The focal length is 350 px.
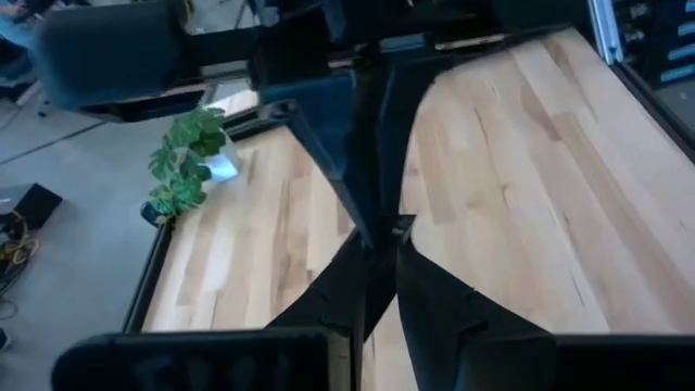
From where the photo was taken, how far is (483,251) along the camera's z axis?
39.6 centimetres

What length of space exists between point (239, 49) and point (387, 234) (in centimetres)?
9.1

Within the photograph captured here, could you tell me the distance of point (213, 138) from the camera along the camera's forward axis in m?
0.572

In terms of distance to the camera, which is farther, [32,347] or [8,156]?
[8,156]

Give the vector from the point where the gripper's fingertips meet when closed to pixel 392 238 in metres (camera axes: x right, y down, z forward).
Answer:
(0.008, -0.002, 0.040)

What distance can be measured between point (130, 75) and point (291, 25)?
0.172 feet

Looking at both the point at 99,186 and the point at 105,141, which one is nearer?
the point at 99,186

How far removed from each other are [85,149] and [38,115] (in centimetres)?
157.9

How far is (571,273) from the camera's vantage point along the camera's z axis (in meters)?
0.349

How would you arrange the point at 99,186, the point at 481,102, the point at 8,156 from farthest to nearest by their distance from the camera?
the point at 8,156, the point at 99,186, the point at 481,102

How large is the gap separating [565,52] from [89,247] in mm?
2794

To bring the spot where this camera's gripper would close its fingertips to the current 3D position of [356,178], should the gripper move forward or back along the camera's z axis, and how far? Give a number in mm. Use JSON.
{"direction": "forward", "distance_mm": 30}

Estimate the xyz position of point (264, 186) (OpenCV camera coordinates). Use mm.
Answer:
(-148, -21, 606)

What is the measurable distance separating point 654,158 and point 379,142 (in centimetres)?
40.7

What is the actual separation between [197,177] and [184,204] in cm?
6.3

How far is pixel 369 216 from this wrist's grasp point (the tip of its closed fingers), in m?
0.038

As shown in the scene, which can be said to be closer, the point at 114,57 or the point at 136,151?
the point at 114,57

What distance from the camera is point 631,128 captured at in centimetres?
41.4

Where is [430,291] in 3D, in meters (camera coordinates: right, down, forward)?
(0.017, 0.020, 0.075)

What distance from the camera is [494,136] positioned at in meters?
0.484

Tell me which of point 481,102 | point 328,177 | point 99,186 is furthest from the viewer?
point 99,186

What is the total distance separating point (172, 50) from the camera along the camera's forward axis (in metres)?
0.100

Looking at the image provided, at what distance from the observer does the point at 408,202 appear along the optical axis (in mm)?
474

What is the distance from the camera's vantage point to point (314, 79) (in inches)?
4.70

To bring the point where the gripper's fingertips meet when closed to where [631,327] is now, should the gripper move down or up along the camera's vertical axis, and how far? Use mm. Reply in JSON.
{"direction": "down", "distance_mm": 94}

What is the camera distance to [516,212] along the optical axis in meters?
0.409

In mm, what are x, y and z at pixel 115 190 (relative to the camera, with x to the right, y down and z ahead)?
(-1769, -60, 2624)
